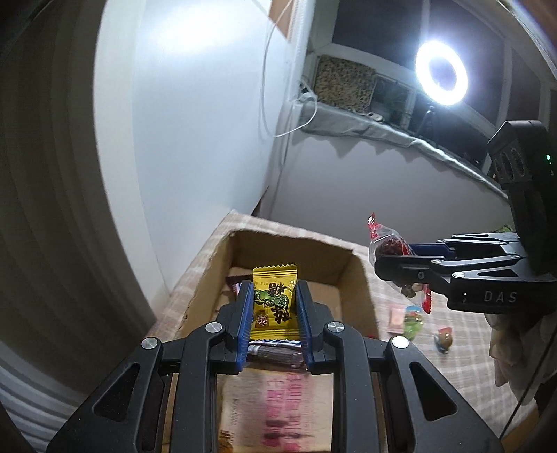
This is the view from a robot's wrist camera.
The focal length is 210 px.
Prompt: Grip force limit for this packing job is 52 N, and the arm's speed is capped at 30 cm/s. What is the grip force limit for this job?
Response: 52 N

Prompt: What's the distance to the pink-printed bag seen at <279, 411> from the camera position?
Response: 0.116 m.

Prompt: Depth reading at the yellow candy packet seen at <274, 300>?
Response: 0.117 m.

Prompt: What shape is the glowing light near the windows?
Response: Ring

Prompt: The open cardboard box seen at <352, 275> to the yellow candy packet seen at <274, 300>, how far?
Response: 0.169 m.

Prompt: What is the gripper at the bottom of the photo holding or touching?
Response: It is holding a yellow packet with dark printing between its two black fingers.

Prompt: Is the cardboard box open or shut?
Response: Open at the top

